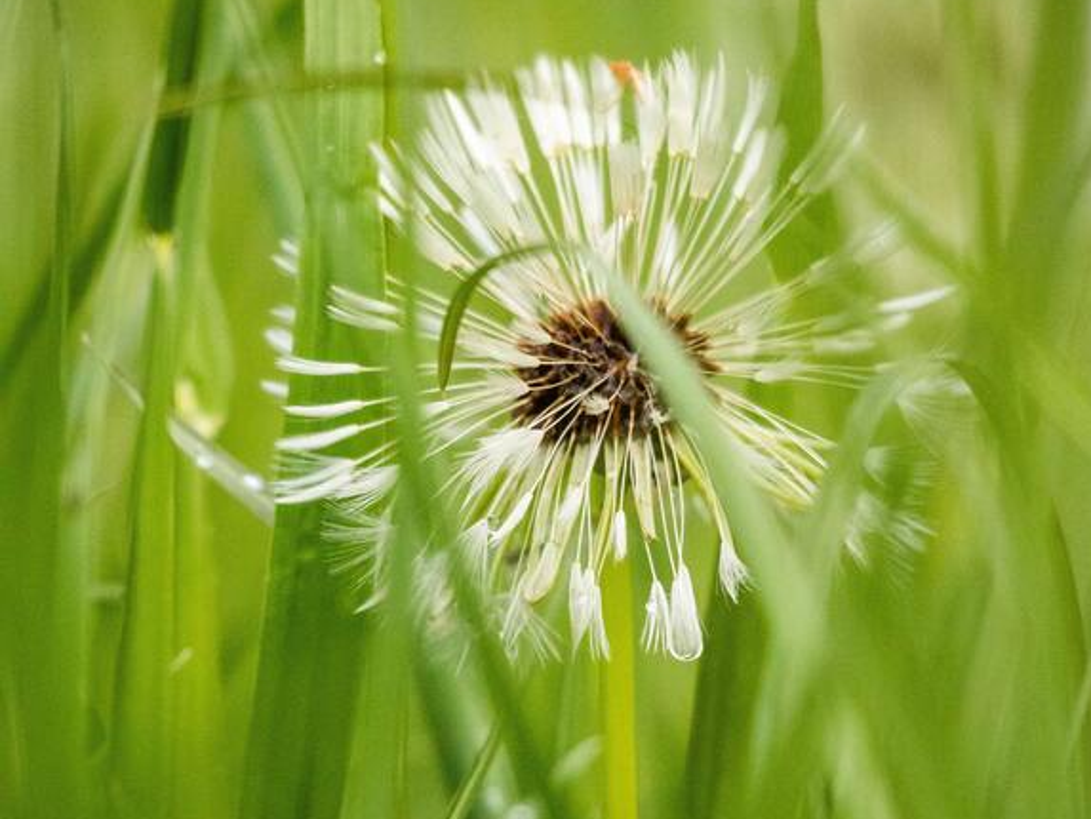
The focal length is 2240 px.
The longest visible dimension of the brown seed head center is 14 millimetres.
